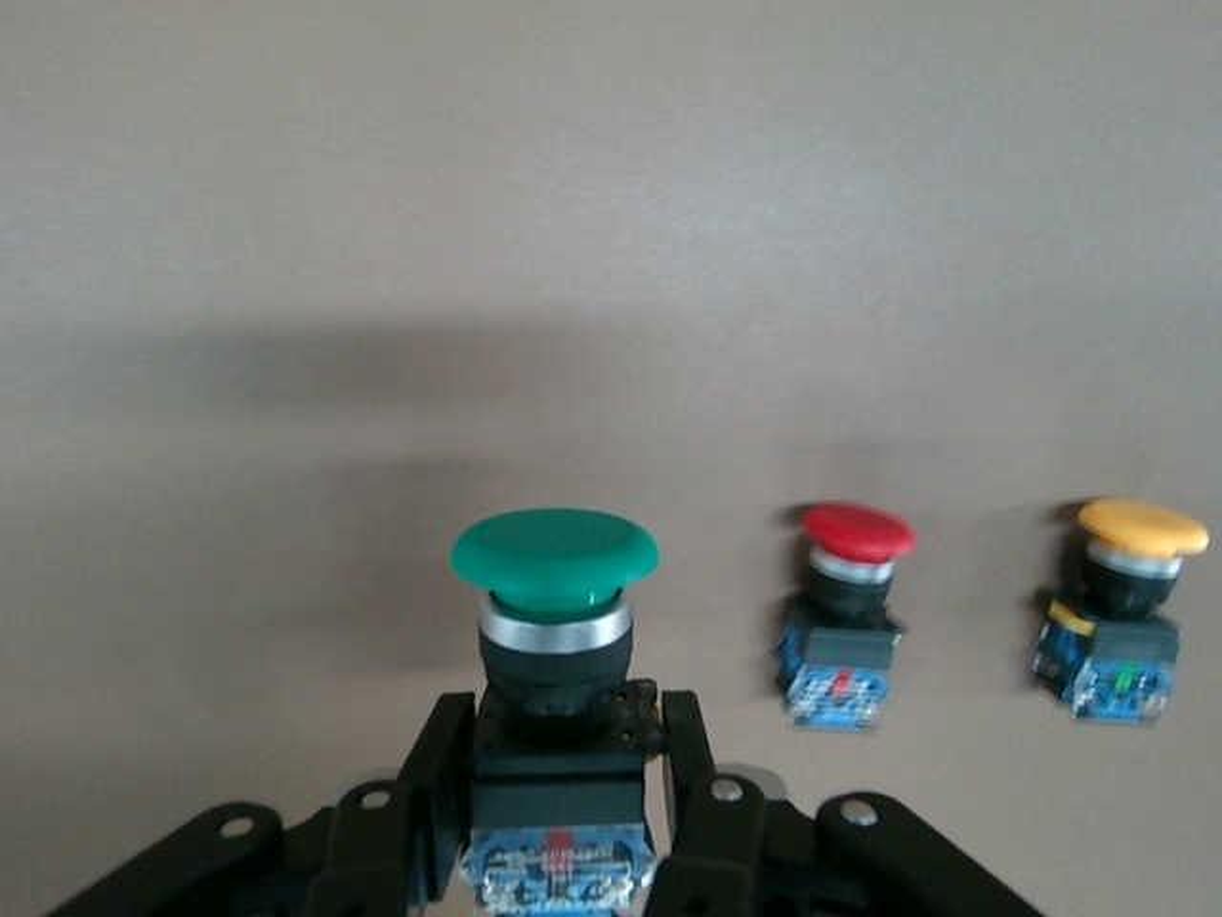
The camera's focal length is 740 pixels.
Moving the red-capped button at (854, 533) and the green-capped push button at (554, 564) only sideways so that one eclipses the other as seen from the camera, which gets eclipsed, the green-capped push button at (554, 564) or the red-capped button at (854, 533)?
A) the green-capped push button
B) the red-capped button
B)
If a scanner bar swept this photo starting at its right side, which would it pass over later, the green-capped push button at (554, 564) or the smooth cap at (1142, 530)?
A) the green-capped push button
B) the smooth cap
A)
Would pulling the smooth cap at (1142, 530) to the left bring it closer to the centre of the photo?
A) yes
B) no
A)
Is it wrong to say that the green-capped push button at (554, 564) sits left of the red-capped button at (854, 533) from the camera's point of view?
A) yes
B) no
B)
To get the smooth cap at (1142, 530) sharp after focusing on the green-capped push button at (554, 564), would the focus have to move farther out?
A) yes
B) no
A)
